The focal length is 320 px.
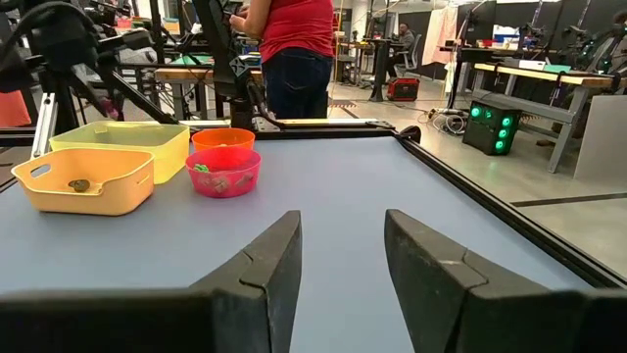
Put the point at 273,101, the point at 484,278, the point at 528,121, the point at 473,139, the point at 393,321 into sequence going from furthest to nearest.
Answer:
the point at 528,121 > the point at 473,139 > the point at 273,101 > the point at 393,321 > the point at 484,278

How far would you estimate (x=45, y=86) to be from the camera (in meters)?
0.618

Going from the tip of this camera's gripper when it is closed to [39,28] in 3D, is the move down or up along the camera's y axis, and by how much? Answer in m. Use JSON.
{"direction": "up", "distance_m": 0.186}

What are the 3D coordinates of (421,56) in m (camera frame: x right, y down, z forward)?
(1.642, -1.772, 4.651)

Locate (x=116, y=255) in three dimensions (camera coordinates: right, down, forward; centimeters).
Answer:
(-21.1, 8.5, 34.5)

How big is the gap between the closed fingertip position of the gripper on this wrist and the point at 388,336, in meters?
0.203

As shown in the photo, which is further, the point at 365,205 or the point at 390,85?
the point at 390,85

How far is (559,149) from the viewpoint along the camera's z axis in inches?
107.38

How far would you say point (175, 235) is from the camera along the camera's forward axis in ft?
1.258

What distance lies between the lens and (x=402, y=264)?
89 mm

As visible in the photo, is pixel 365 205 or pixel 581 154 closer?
pixel 365 205

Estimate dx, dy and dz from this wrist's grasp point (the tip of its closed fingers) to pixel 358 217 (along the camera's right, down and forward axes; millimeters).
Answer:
(57, 36, 334)

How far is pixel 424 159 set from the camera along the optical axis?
0.647 m

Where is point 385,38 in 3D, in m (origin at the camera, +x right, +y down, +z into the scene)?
(1.083, -1.978, 4.535)

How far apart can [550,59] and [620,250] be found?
2102mm

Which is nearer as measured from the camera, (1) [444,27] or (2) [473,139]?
(2) [473,139]

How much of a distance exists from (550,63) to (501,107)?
69.4cm

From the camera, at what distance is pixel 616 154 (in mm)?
2677

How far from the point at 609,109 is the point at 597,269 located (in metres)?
3.109

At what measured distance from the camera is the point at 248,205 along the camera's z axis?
459 mm

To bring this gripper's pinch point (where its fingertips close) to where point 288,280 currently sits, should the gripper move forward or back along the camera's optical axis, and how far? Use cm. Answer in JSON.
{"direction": "back", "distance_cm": 2.9}

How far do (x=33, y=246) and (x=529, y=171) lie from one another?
3243 millimetres

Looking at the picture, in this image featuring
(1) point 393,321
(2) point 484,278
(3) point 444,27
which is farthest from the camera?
(3) point 444,27

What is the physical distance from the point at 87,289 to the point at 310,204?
0.916 feet

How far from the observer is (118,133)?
614 mm

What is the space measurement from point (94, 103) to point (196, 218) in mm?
229

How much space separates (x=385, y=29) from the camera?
448.1 cm
